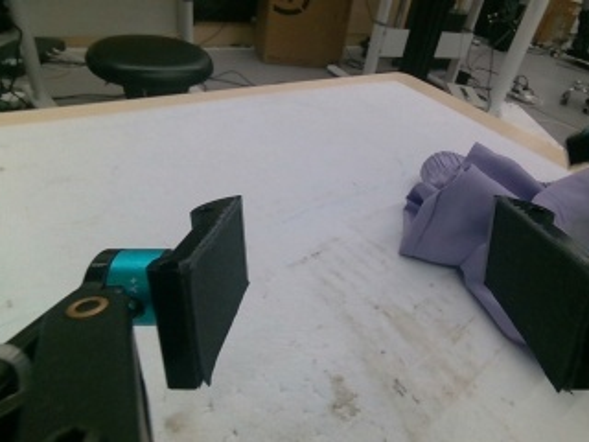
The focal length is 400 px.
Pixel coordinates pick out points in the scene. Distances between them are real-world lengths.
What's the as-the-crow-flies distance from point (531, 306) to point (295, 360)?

14.2 cm.

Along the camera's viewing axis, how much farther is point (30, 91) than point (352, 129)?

124.3 cm.

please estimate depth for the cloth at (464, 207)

26.5 cm.

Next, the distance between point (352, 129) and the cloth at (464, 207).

19.7 cm.

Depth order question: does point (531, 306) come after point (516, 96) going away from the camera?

No.

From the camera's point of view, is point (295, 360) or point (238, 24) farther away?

Point (238, 24).

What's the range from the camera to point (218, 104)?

43.4 cm.

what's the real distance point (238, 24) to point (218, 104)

236.6 cm.

